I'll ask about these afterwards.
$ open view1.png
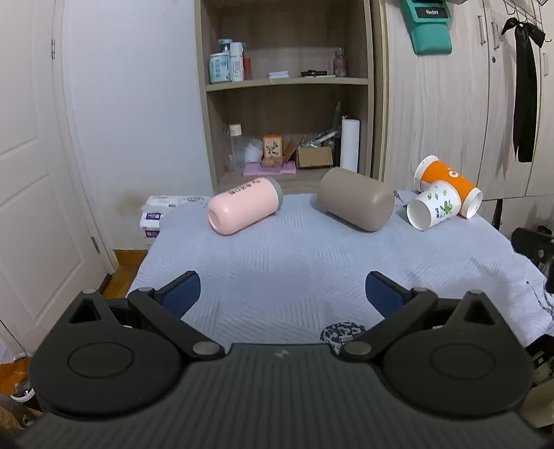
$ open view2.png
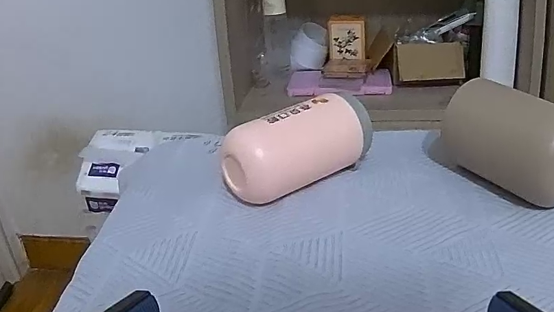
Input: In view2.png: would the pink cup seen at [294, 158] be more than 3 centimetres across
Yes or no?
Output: yes
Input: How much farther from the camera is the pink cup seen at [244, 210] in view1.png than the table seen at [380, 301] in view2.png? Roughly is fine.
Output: 9 centimetres
